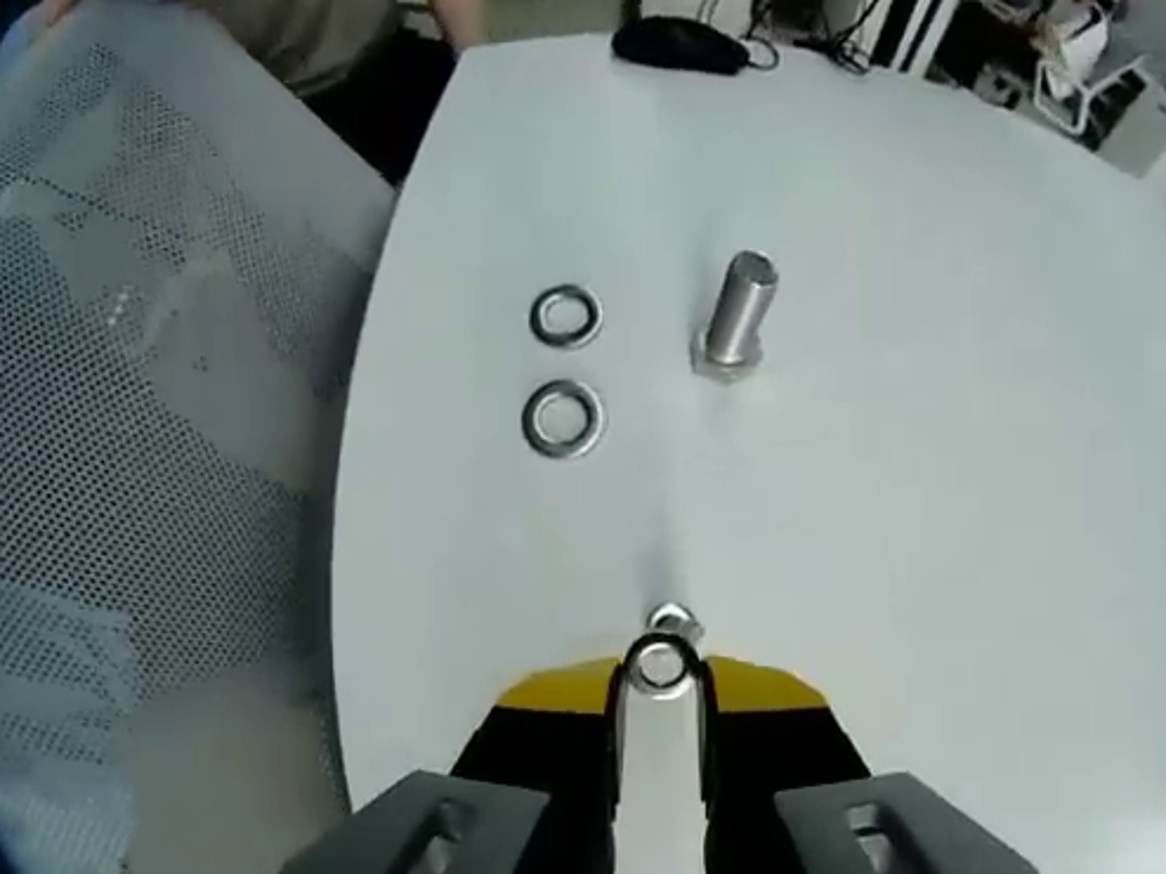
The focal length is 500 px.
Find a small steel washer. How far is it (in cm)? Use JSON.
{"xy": [574, 338], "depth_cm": 23.3}
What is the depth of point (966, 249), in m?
0.275
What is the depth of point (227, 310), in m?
0.176
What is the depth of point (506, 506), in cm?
20.7
